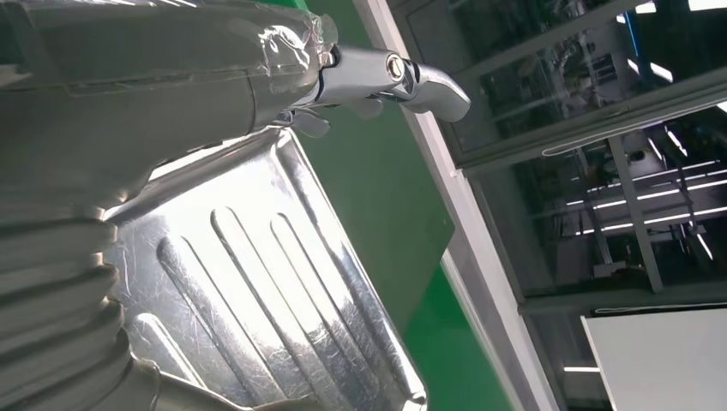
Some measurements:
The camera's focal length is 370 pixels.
Find the distance between the surface at (123, 260) and the camera.
Options: 51 mm | 82 mm | 131 mm | 211 mm
211 mm
